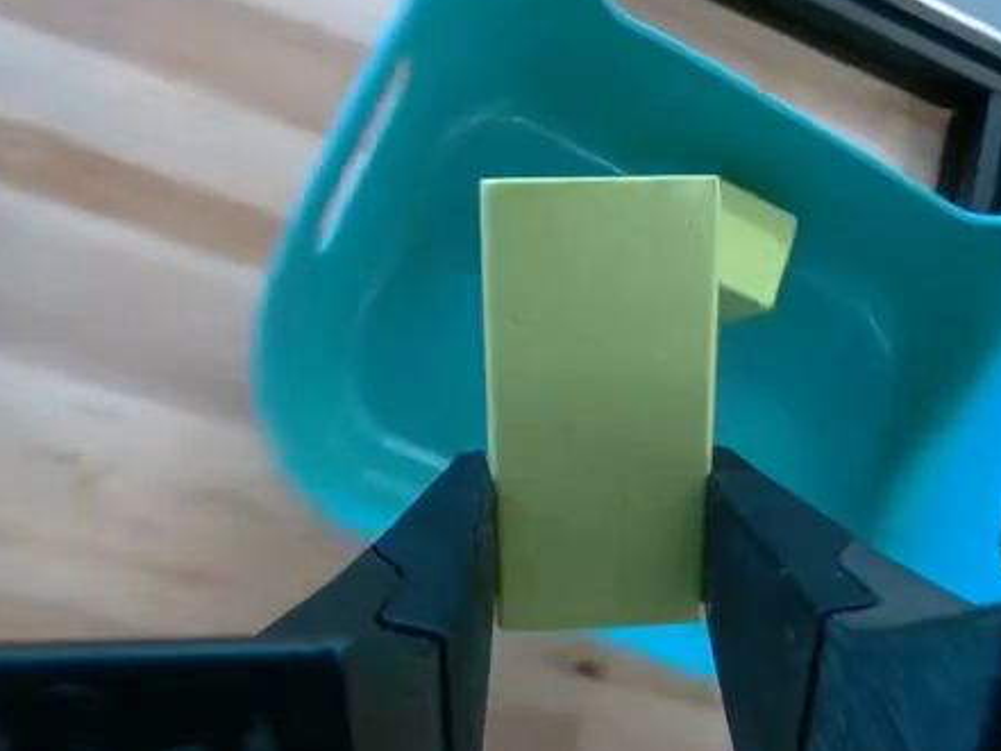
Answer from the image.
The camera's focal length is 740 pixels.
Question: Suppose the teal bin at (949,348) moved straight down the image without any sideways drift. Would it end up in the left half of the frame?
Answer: no

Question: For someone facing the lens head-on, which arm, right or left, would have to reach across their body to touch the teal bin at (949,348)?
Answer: right

